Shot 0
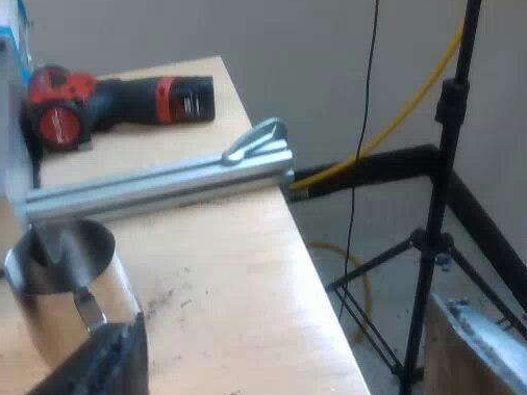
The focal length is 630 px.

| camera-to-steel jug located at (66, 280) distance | 46.5 cm |
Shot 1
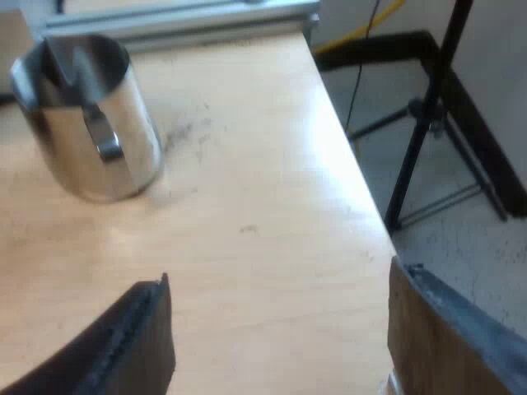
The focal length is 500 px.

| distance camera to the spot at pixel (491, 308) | 107.7 cm |
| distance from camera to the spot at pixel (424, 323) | 10.0 cm |
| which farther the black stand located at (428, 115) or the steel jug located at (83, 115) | The black stand |
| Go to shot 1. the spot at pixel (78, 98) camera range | 35.3 cm |
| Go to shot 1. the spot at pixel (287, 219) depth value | 34.2 cm |
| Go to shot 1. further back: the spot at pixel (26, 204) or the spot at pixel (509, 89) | The spot at pixel (509, 89) |
